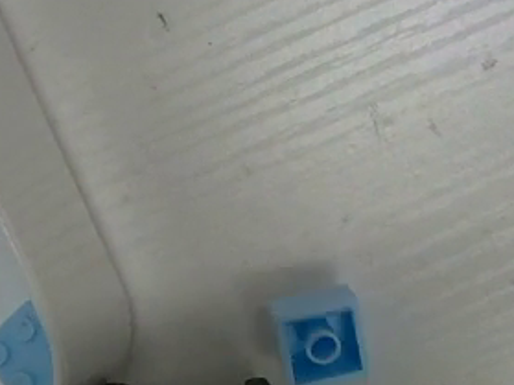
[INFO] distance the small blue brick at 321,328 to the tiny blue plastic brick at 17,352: 61 mm
